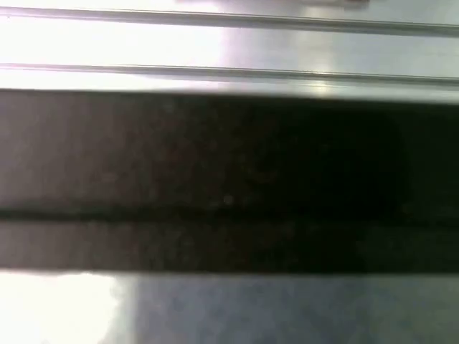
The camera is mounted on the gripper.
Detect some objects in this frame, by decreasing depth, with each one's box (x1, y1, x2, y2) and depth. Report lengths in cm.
silver metal rail: [0, 63, 459, 87]; 20.0 cm
silver metal rail: [0, 6, 459, 37]; 19.8 cm

